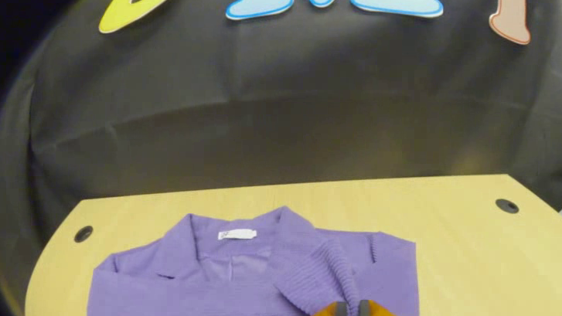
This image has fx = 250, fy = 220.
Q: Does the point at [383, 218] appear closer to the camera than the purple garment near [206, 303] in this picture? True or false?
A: false
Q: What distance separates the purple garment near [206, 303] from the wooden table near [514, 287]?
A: Estimated: 36.4 centimetres.
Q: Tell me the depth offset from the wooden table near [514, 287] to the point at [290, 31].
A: Looks like 23.5 centimetres.
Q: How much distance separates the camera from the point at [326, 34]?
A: It's roughly 38.2 centimetres from the lens.
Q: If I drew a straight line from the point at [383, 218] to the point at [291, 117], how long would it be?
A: Just about 25.9 centimetres.
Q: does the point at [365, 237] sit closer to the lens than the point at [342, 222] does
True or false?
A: true
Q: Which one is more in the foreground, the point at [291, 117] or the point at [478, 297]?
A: Looks like the point at [478, 297].
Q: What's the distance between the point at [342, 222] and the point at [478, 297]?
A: About 22.7 centimetres.
